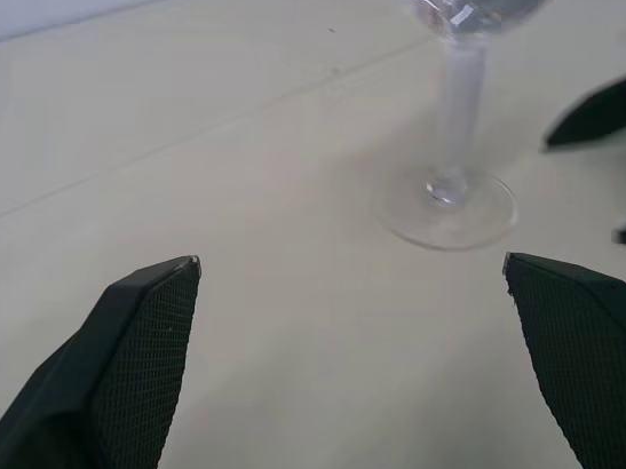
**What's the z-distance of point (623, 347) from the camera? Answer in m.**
0.066 metres.

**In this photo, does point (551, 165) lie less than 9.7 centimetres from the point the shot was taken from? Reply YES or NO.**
NO.

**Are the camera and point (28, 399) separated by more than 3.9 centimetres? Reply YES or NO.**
YES.

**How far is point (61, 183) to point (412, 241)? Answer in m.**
0.215 metres.

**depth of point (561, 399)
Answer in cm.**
8.0 centimetres.

